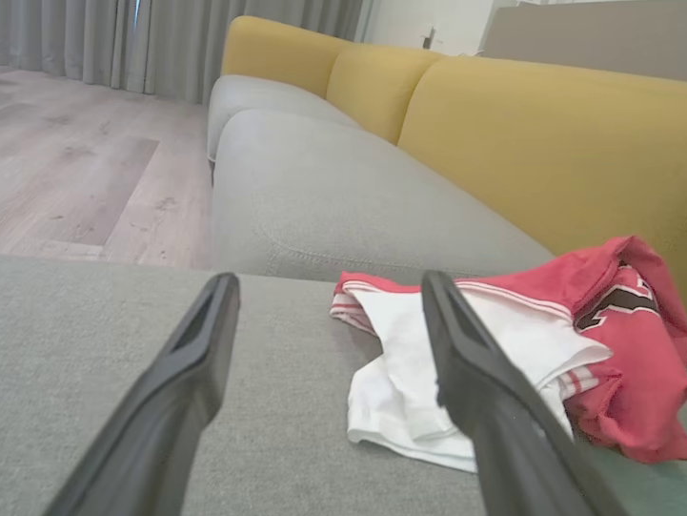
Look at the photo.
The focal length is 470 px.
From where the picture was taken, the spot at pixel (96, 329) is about 28.8 centimetres away.
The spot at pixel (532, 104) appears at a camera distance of 103.3 centimetres.
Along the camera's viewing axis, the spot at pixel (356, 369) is 31.3 centimetres out.
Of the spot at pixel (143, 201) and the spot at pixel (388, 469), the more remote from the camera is the spot at pixel (143, 201).
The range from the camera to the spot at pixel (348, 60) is 235.6 centimetres.
